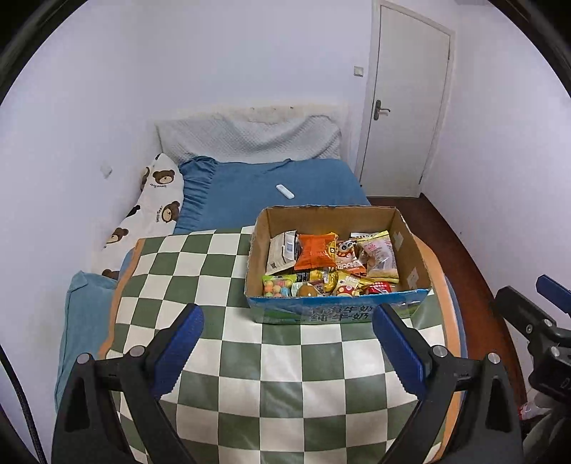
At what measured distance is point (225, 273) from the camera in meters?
0.48

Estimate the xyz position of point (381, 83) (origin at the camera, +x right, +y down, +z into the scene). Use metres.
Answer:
(0.737, -1.252, 1.310)

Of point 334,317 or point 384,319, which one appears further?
point 334,317

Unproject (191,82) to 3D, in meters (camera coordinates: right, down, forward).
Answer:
(-0.718, -1.152, 1.180)

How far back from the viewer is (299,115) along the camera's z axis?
56.79 inches

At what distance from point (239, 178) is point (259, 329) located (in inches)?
47.86

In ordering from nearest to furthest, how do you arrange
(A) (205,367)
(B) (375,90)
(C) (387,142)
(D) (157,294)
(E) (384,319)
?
1. (E) (384,319)
2. (A) (205,367)
3. (D) (157,294)
4. (B) (375,90)
5. (C) (387,142)

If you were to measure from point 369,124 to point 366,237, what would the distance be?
1.50 metres

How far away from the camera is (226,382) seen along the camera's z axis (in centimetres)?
32.7

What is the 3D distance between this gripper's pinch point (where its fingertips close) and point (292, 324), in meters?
0.30

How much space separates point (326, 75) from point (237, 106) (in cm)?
71.0

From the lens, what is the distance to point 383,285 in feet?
1.42

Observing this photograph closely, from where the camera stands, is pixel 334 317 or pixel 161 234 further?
pixel 161 234

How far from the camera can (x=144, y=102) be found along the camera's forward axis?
1082 millimetres

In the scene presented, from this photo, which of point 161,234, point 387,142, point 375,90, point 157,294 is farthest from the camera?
point 387,142

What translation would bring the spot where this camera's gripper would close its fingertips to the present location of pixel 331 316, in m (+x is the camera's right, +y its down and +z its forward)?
(0.075, 0.102, 0.242)

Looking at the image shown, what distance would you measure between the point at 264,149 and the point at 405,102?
50.42 inches

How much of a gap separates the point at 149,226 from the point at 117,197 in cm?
28.2

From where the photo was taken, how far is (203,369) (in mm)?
335

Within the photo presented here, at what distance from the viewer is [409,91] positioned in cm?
133.7

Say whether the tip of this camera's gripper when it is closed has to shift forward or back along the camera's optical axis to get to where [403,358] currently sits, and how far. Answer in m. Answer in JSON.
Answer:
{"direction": "back", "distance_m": 0.058}

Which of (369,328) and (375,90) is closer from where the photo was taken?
(369,328)

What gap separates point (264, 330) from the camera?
397 mm

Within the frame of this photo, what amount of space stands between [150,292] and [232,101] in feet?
4.84

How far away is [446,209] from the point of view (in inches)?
68.15

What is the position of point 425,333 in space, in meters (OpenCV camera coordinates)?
(0.281, 0.192, 0.359)

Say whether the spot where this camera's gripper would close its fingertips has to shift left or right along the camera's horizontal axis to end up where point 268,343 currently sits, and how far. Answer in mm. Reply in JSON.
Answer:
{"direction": "left", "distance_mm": 39}
